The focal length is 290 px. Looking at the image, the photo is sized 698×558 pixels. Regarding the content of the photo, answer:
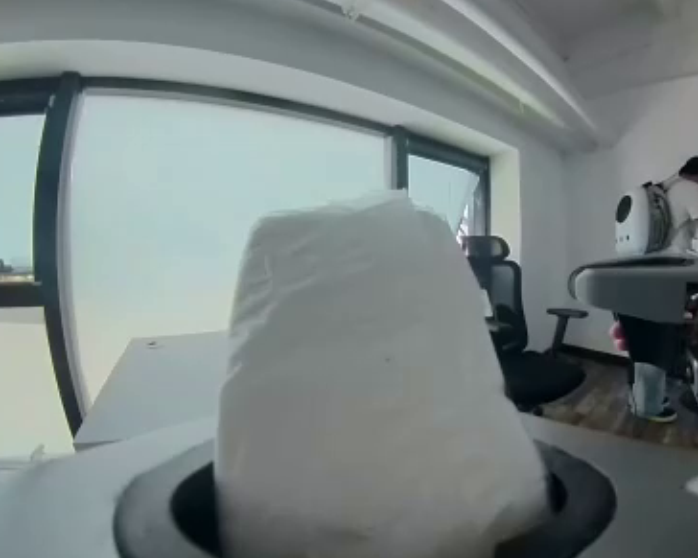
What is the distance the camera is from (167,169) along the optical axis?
1154 millimetres

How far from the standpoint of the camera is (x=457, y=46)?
3.520 ft

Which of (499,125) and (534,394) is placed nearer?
(534,394)

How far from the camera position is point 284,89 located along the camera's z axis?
1.206m

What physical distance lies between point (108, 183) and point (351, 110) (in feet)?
4.053

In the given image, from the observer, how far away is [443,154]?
185.5cm

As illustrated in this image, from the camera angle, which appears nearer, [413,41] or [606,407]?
[413,41]

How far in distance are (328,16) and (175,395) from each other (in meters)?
1.453

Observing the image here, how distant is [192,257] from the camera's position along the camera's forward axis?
4.102ft

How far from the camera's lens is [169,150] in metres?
1.148

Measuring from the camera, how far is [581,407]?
1.578 metres

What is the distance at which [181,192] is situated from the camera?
1197 mm

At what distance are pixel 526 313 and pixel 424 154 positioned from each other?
146.9cm

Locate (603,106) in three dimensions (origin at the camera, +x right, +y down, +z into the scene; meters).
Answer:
(2.292, -1.581, 1.822)

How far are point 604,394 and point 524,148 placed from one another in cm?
203.4

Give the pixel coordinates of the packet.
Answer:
(363,399)

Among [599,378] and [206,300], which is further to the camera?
[599,378]

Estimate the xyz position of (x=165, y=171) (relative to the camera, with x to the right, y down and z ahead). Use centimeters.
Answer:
(-82.9, -47.5, 115.1)
